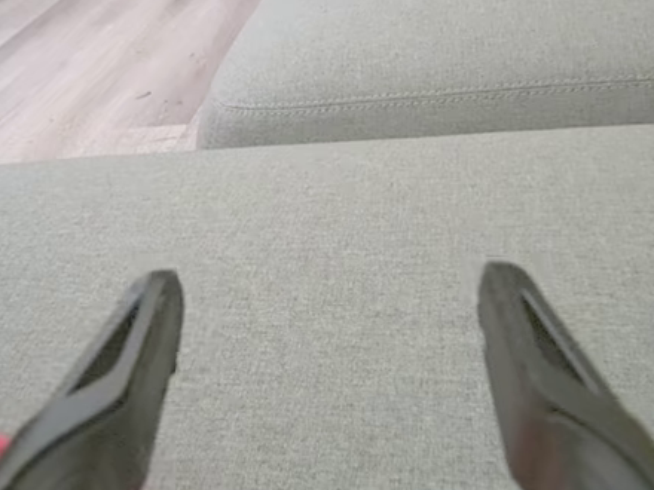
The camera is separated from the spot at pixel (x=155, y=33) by 74.1 in.
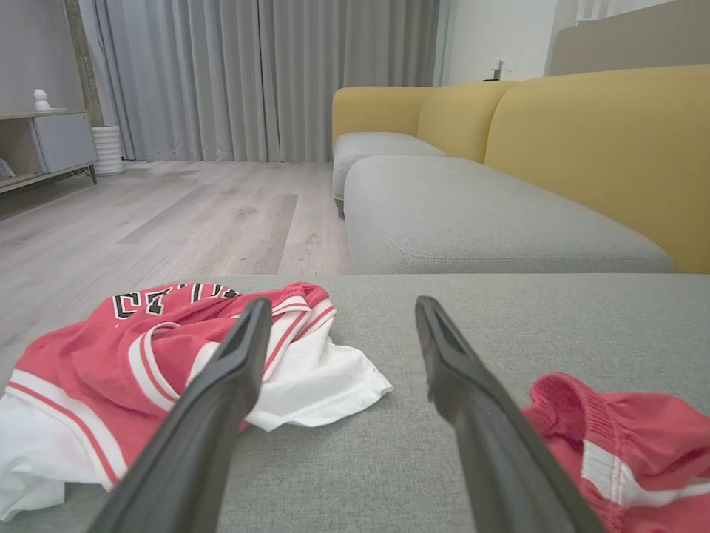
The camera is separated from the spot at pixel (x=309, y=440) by 8.8 in.
